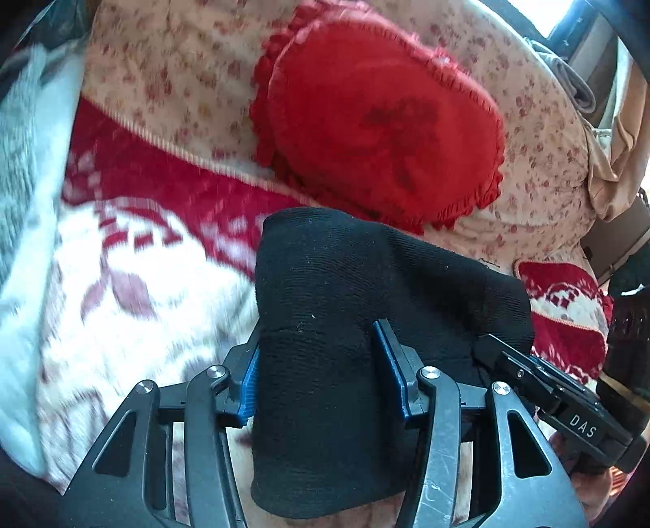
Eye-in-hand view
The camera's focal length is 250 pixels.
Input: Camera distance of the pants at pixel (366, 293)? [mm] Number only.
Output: 123
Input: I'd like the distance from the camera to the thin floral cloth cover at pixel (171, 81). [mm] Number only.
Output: 279
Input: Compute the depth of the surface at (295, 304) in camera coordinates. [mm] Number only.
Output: 109
